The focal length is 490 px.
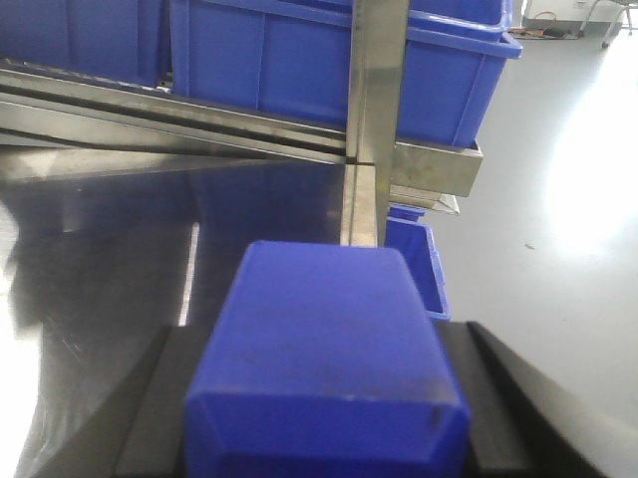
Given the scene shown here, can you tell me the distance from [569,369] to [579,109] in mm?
2142

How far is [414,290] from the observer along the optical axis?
0.317ft

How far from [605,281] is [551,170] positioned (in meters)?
0.810

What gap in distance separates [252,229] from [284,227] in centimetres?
3.4

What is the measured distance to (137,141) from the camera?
0.673 m

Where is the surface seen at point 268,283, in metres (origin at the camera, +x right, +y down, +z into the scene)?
(-0.010, 0.012, 0.097)

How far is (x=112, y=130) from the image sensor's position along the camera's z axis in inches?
26.15

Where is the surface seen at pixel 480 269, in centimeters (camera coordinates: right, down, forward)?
(55.5, 16.1, 168.1)

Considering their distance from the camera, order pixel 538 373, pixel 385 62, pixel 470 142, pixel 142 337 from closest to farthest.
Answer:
pixel 538 373
pixel 142 337
pixel 385 62
pixel 470 142

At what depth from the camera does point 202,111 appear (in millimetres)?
691

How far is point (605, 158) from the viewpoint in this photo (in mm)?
2389

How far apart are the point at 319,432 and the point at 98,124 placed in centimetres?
68.0

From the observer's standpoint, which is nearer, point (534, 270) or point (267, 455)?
point (267, 455)

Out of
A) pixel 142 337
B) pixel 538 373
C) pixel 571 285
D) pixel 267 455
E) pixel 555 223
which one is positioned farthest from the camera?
pixel 555 223

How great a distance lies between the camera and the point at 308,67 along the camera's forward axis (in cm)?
67.8

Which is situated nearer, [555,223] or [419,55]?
[419,55]

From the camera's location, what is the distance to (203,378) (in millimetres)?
70

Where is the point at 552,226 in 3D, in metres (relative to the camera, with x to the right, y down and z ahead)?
(0.898, 0.017, 1.894)

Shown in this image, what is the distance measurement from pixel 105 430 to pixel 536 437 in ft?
0.218

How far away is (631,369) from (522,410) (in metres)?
1.511

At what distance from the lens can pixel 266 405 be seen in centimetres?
6.8

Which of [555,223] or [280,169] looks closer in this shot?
[280,169]

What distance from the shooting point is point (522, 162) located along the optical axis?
236.3 cm
